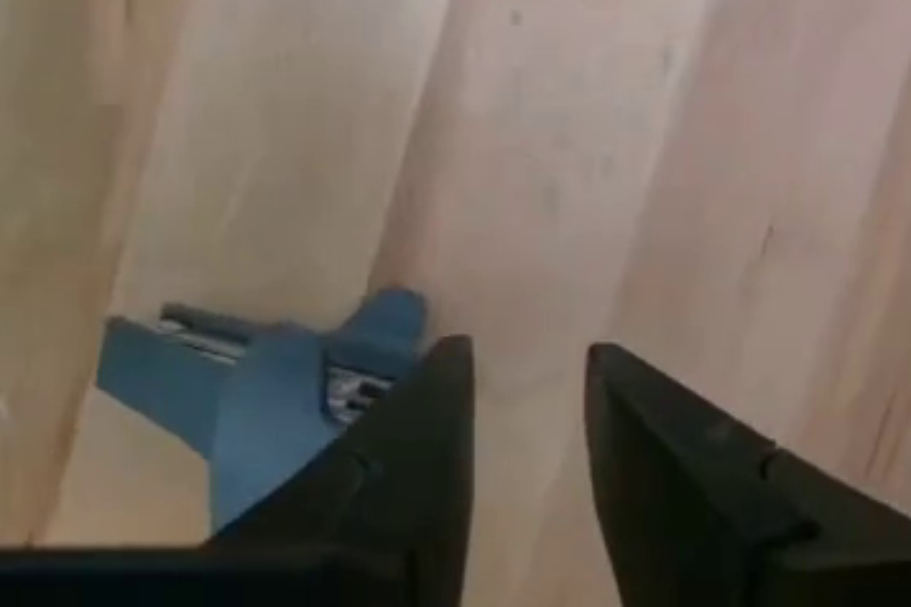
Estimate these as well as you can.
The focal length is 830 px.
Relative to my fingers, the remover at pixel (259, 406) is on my left.
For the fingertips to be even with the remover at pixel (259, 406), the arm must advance 6 mm.
